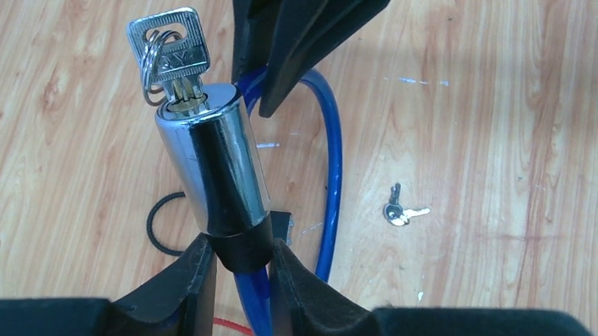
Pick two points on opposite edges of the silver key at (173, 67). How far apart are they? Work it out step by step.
Real span ~ 2.0 cm
Edge pixels: (159, 14), (182, 100)
Apparent span = sqrt((182 - 159)**2 + (100 - 14)**2) = 89 px
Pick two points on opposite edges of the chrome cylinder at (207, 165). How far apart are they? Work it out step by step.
Real span ~ 2.3 cm
Edge pixels: (179, 176), (255, 147)
Apparent span = sqrt((255 - 179)**2 + (176 - 147)**2) = 81 px
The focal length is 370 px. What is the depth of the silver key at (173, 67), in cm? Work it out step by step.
Distance = focal length * real span / apparent span = 370 * 2.0 / 89 = 8.3 cm
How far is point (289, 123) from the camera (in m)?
0.35
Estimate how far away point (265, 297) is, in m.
0.14
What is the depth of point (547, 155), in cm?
29.7
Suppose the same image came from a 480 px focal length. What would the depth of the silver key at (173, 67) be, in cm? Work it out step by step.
Distance = focal length * real span / apparent span = 480 * 2.0 / 89 = 10.8 cm
